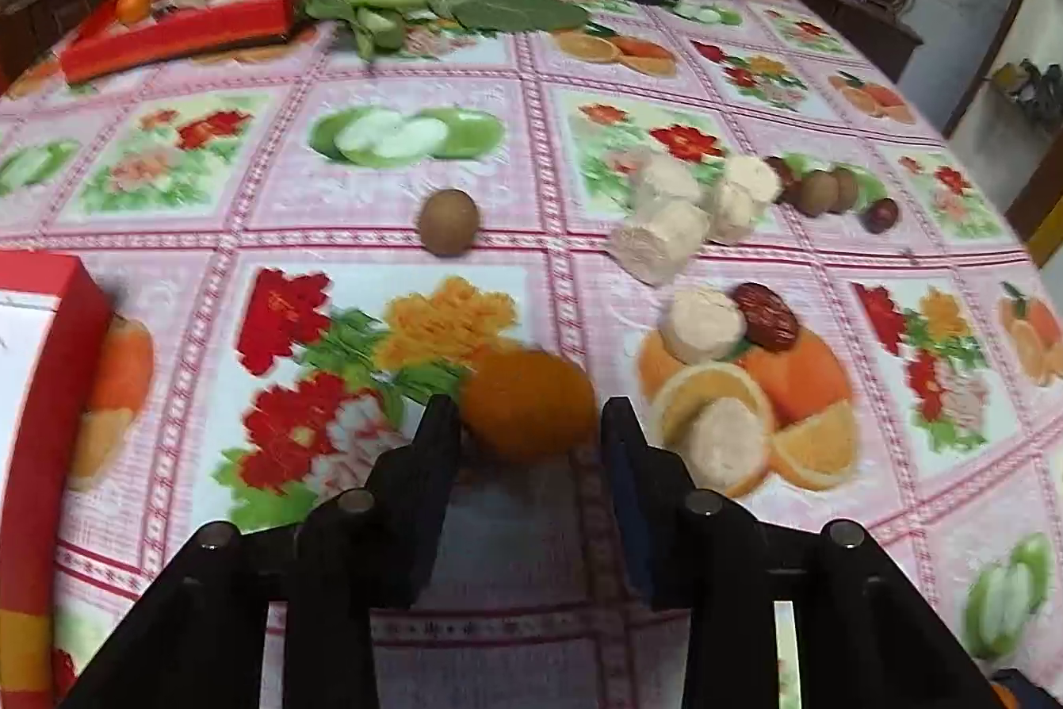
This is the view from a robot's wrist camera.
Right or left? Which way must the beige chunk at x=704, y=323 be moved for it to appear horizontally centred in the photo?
Left.
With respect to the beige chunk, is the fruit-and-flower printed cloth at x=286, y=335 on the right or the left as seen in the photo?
Left.
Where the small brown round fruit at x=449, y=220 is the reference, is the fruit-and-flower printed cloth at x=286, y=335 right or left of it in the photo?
Left.
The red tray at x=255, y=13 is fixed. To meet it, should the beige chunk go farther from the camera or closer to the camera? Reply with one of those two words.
Farther.
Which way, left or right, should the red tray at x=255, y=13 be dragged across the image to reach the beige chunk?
Right.
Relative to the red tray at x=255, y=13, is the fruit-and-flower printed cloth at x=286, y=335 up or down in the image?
Down.
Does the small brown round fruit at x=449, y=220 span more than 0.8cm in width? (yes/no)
Yes.
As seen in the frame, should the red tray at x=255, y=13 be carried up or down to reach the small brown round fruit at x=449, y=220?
Down.
